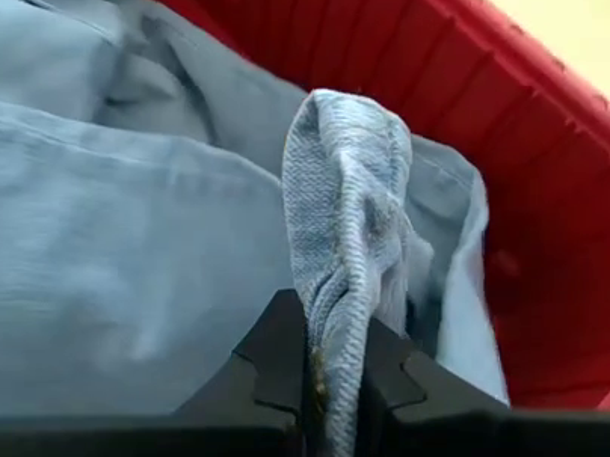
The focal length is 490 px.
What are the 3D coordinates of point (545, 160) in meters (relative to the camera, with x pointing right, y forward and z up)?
(0.155, 0.336, 0.044)

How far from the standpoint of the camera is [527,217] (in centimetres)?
37.3

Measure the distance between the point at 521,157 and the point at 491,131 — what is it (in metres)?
0.03

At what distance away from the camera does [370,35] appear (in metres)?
0.37

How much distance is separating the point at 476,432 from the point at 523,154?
1.096 feet

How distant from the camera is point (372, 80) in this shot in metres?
0.39

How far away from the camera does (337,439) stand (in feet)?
0.25

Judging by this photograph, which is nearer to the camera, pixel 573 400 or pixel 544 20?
pixel 573 400

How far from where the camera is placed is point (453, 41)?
1.086ft

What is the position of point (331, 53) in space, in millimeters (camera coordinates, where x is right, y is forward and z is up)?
(20, 410, 144)

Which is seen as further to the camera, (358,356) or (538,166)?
(538,166)

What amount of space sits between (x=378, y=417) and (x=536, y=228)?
0.35m

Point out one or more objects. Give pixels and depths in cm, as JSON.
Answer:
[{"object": "bin", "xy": [588, 205], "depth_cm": 33.4}]

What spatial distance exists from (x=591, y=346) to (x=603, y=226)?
79mm

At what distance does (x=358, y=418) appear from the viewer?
7.1cm

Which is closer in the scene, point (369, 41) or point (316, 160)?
point (316, 160)

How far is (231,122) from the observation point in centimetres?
32.5

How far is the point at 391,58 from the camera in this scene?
372mm
